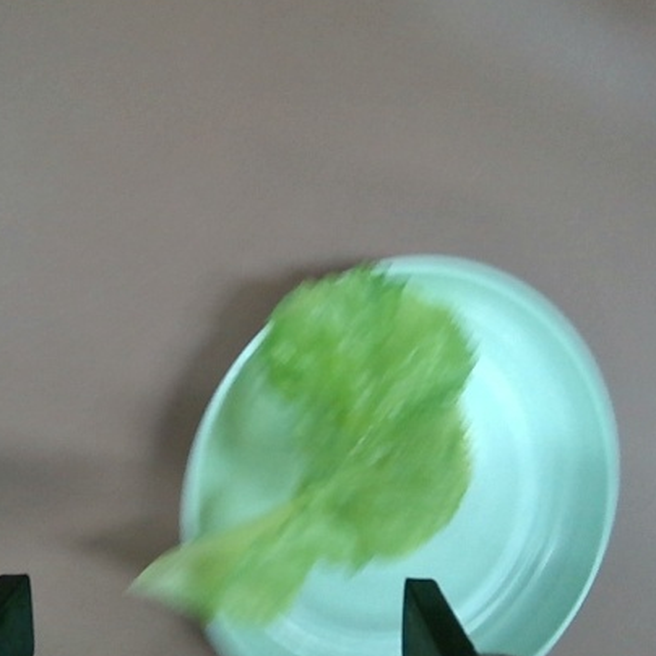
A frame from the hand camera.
> Viewed in portrait after an anticlockwise quarter-turn, does the plate located at 517,556 lie toward the top or bottom? Format: JSON
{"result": "top"}
> If every pixel's y were replaced by height minus y, which side would the plate located at 517,556 land on, right or left? Format: JSON
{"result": "right"}
